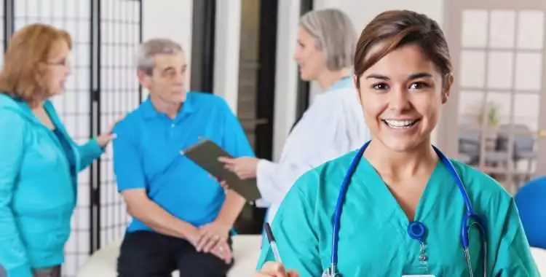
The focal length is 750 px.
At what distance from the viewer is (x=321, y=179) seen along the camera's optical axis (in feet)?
3.80

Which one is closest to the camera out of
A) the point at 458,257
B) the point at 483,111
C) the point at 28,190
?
the point at 458,257

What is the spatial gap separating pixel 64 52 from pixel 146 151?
1.42 feet

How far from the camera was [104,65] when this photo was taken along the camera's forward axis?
2305 millimetres

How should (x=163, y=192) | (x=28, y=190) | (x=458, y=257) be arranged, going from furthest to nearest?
(x=163, y=192) > (x=28, y=190) > (x=458, y=257)

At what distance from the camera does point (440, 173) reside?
116cm

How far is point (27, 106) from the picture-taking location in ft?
6.74

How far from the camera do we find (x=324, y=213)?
3.69 ft

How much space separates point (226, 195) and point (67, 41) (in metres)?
0.73

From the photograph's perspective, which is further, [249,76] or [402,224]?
[249,76]

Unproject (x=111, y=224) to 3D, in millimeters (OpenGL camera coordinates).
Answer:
(-526, -278, -2424)

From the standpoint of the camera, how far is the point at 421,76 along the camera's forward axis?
1088 mm

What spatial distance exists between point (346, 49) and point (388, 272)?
1.20 m

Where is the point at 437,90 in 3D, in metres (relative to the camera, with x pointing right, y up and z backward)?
(0.24, 0.07, -1.11)

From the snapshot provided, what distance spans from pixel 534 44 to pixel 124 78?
227 centimetres

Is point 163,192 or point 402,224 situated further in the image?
point 163,192

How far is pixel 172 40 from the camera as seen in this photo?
241 centimetres

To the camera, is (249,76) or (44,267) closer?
(44,267)

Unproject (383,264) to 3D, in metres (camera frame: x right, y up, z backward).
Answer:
(0.16, -0.18, -1.09)

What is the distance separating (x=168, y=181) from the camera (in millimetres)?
2432

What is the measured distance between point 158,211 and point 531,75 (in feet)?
7.35

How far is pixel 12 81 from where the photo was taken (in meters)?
2.02

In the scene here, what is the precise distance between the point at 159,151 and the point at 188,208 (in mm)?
211
